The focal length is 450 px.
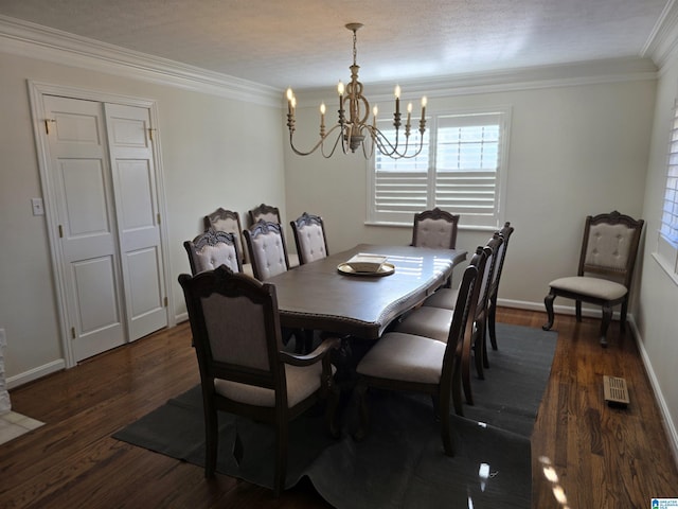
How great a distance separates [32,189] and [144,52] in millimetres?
1392

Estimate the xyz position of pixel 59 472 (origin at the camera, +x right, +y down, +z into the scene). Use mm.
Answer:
(-1369, 1068, 2189)

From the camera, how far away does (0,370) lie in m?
2.75

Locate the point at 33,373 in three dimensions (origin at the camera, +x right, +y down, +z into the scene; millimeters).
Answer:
(-2139, 834, 3125)

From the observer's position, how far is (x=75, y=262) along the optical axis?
133 inches

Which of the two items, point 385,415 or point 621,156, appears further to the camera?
point 621,156

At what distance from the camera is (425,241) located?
449 centimetres

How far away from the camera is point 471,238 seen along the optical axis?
4.74 m

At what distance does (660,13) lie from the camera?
2.68m

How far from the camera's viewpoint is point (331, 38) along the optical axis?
123 inches

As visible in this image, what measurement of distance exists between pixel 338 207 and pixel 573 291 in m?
2.71

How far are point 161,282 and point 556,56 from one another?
3967 mm

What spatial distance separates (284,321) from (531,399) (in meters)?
1.68

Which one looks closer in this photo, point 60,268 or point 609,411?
point 609,411

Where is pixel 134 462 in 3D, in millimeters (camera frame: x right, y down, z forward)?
(-1035, 1051, 2254)

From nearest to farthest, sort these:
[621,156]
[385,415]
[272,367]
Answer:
[272,367] → [385,415] → [621,156]

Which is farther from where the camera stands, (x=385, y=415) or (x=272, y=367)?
(x=385, y=415)

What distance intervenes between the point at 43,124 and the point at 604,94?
14.9 feet

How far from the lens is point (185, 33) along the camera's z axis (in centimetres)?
304

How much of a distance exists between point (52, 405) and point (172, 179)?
2131 millimetres

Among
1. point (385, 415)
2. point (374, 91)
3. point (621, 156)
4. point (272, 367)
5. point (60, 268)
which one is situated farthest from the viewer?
point (374, 91)

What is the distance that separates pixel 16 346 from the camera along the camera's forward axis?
303 cm

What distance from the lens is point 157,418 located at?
2.64 meters
